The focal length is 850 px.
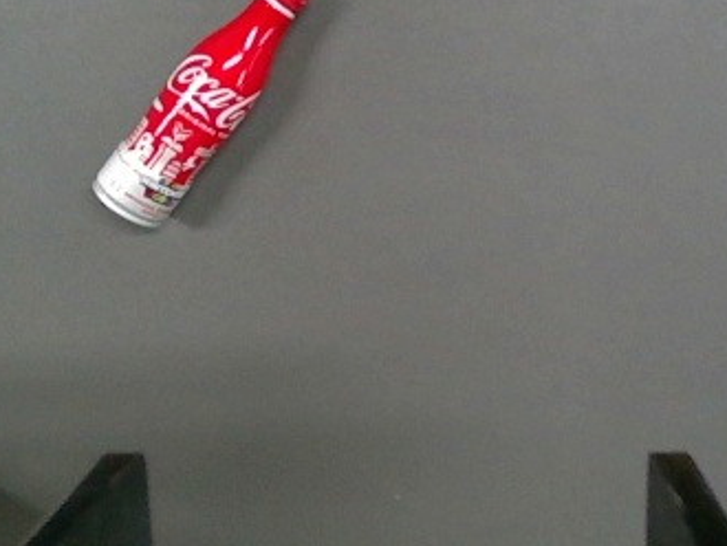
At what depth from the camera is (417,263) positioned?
1.944ft

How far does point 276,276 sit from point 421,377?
0.409ft

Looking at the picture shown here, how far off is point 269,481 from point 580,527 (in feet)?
0.746

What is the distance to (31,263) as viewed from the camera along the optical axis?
62.0cm

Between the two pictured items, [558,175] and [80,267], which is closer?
[558,175]

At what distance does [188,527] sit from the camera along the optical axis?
2.144ft

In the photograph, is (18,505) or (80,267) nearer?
(80,267)

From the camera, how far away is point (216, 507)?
2.126ft

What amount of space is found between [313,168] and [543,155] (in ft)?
0.515

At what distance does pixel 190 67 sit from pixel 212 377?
221mm

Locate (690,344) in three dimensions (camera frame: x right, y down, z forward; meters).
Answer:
(0.231, 0.051, 0.589)

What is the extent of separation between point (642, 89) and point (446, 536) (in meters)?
0.350

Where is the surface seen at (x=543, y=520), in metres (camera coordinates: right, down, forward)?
(0.131, 0.179, 0.628)

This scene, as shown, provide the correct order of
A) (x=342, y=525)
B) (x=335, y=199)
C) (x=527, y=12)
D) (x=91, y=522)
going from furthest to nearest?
(x=342, y=525)
(x=335, y=199)
(x=527, y=12)
(x=91, y=522)

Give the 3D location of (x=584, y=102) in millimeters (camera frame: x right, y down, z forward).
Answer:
(150, -115, 557)

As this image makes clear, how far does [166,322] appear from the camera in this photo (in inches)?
24.36

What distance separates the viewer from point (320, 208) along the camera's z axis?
59.0 cm

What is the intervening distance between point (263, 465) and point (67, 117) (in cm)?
28.1

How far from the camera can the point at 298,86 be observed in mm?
572

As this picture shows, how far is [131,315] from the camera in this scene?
620 mm

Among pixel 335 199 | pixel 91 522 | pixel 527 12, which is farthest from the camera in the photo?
pixel 335 199

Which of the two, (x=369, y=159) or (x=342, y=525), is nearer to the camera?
(x=369, y=159)

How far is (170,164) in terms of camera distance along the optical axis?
1.803 ft
